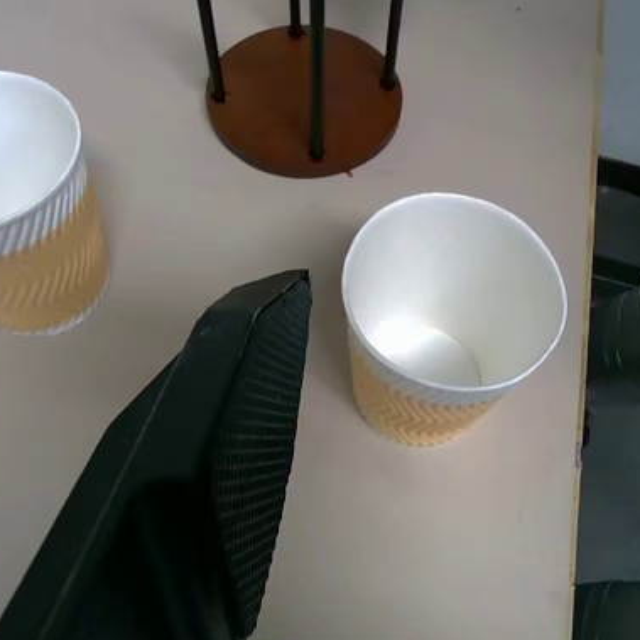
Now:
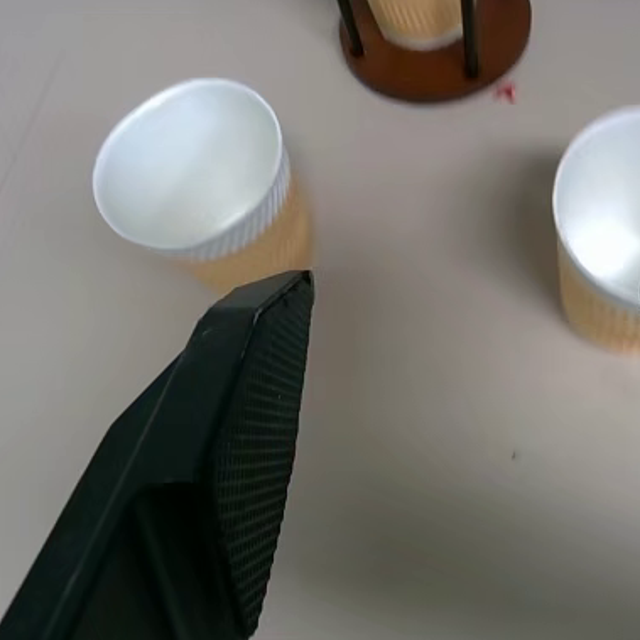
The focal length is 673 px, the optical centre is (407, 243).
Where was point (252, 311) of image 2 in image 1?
on the gripper
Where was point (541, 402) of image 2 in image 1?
[305, 479]
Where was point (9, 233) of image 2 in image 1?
out of view
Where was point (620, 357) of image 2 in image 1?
[396, 443]
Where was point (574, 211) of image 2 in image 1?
[369, 284]
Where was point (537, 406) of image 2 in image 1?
[301, 482]
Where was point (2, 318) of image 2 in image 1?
out of view
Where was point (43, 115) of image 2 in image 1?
out of view
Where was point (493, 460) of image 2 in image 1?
hidden
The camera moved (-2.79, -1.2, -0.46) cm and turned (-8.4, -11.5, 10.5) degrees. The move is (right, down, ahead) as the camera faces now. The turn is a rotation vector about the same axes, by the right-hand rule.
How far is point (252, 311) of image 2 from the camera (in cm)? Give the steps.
Match in image 1: it moves with the camera, so can't triangulate
Depth by eye ~ 7.8 cm
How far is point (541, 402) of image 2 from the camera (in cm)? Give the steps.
Match in image 1: (305, 479)
Lens distortion: small
With the camera's turn undone = (305, 479) rotated by (8.4, 11.5, -10.5) degrees = (476, 374)
Disparity in x = 476 - 541 = -65 px
Pixels from centre = 476 - 407 = 69 px
Depth = (focal length * move right - pixels from centre * move ahead) / disparity = (673 * (-2.79) - 69 * (-0.46)) / (-65) = (-1877.67 - (-31.74)) / (-65) = -1845.93 / (-65) = 28.4 cm
